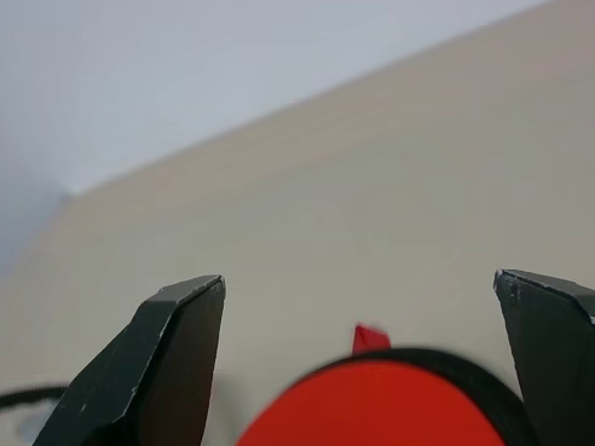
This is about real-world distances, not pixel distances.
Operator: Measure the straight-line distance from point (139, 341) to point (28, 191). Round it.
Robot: 88cm
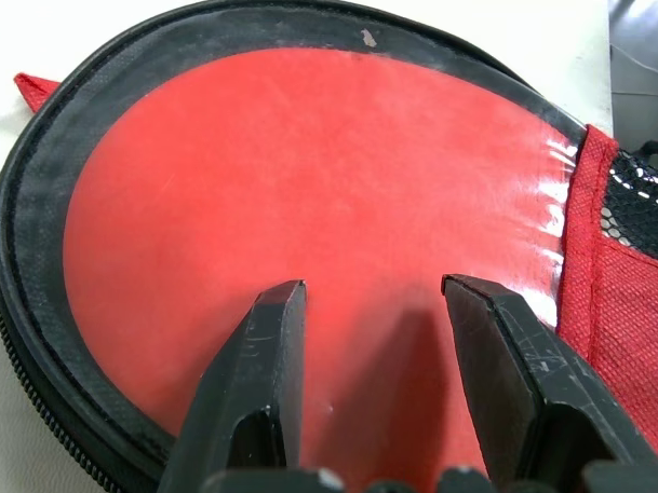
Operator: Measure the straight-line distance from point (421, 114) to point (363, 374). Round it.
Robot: 9cm
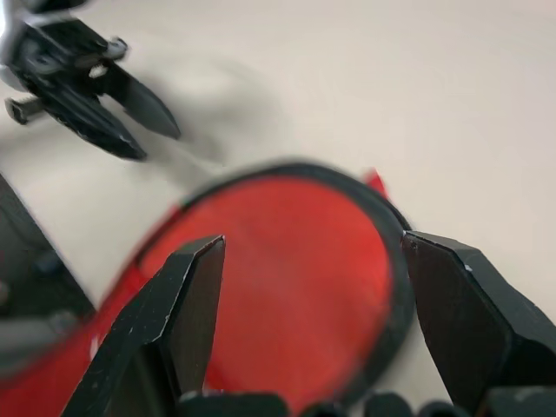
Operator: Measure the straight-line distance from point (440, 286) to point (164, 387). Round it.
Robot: 6cm
